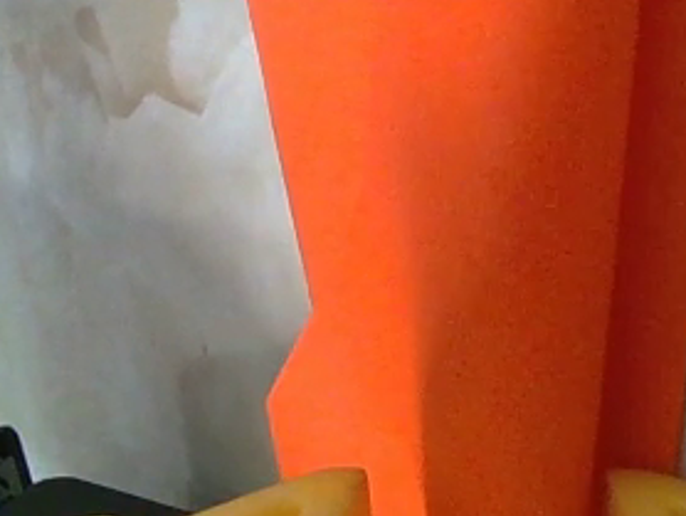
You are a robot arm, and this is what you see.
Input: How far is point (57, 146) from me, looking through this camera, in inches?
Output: About 8 in.
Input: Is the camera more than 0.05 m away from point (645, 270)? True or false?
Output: True.
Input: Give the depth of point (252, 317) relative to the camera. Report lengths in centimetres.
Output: About 15 cm.
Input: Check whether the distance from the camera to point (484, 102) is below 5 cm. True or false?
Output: False.
